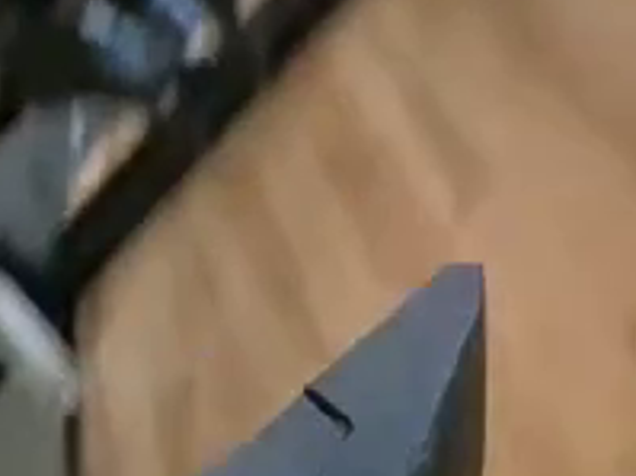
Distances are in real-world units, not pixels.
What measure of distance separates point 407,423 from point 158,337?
0.481 meters

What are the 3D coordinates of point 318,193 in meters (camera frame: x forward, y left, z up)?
(0.504, -0.002, 0.022)

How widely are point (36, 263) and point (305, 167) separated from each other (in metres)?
0.221

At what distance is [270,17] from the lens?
1.984ft

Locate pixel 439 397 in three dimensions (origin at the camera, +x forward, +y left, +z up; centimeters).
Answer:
(7.5, -0.9, -1.1)

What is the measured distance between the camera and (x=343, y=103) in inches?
20.58

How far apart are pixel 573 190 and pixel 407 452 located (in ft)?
1.098

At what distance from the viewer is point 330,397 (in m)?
0.077

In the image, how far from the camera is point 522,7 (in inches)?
18.03

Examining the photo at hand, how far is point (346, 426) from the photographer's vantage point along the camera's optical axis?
0.235 ft

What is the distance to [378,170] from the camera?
0.479 metres

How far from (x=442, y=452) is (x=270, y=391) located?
15.45 inches

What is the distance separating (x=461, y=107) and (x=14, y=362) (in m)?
0.316

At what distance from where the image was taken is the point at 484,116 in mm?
442

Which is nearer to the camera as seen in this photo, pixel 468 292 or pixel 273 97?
pixel 468 292

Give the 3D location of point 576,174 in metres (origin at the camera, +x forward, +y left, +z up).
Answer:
(0.390, -0.100, 0.024)

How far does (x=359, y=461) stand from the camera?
67mm

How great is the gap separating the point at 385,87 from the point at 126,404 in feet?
0.648

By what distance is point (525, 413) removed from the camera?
14.15 inches
